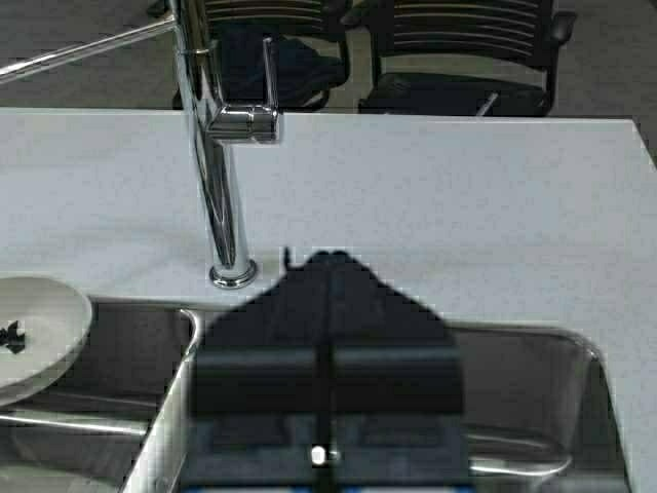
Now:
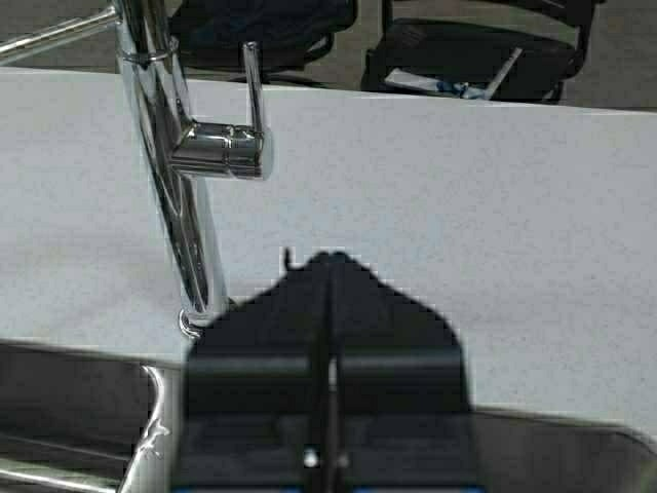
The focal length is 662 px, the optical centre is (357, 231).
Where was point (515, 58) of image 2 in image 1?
[492, 101]
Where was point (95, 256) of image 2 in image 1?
[139, 236]
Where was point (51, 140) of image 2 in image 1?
[95, 158]
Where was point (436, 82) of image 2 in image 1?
hidden
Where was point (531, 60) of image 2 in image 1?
[505, 102]
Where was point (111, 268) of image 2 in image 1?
[152, 244]
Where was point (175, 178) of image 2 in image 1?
[212, 149]
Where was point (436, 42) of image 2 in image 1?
[420, 91]
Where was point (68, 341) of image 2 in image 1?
[121, 294]
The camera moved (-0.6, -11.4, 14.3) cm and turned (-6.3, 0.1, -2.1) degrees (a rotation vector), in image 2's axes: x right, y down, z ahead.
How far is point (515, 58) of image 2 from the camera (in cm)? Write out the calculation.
Same point in image 1: (492, 101)
Lens distortion: small
Corrected for the turn = (492, 101) rotated by (6.3, -0.1, 2.1) degrees = (501, 29)
Shift in y = 29 - 58 = -29 px
Pixels from centre = 29 - 231 = -202 px
Depth = (focal length * move down - pixels from centre * move ahead) / shift = (662 * (-11.4) - (-202) * 14.3) / (-29) = (-7546.8 - (-2888.6)) / (-29) = -4658.2 / (-29) = 160.6 cm
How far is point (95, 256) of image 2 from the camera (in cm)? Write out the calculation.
Same point in image 1: (139, 236)
Lens distortion: small
Corrected for the turn = (139, 236) rotated by (6.3, -0.1, 2.1) degrees = (138, 155)
Shift in y = 155 - 256 = -101 px
Pixels from centre = 155 - 231 = -76 px
Depth = (focal length * move down - pixels from centre * move ahead) / shift = (662 * (-11.4) - (-76) * 14.3) / (-101) = (-7546.8 - (-1086.8)) / (-101) = -6460 / (-101) = 64.0 cm
